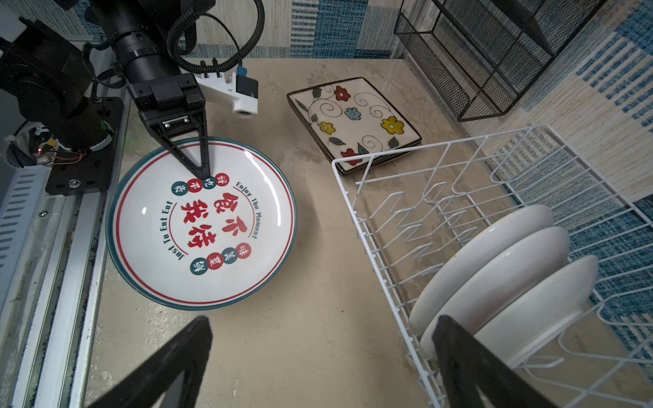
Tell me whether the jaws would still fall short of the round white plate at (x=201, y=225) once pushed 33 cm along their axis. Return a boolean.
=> False
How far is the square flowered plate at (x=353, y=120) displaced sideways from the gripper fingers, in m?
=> Something like 0.059 m right.
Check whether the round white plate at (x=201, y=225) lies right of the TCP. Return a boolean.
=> False
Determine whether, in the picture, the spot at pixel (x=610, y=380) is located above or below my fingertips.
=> The spot at pixel (x=610, y=380) appears below the fingertips in the picture.
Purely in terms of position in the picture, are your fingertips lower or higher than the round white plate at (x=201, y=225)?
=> The fingertips are lower in the picture.
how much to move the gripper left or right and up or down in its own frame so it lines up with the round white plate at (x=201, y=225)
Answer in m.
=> To line the gripper up with the round white plate at (x=201, y=225) in its own frame, it should move 0.158 m left and 0.070 m down.
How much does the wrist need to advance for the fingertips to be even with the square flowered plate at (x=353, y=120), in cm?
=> The square flowered plate at (x=353, y=120) is 44.0 cm ahead.
